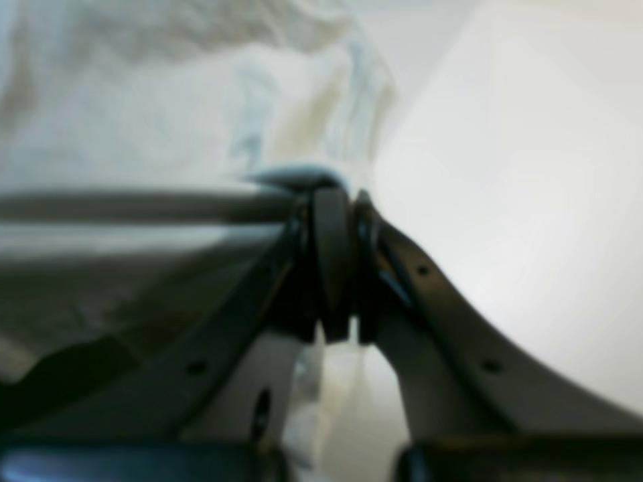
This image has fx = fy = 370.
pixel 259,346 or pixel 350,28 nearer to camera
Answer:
Pixel 259,346
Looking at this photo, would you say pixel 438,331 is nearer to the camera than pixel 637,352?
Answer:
Yep
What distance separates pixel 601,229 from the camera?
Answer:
About 29.4 cm
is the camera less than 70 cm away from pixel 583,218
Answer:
Yep
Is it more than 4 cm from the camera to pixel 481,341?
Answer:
Yep
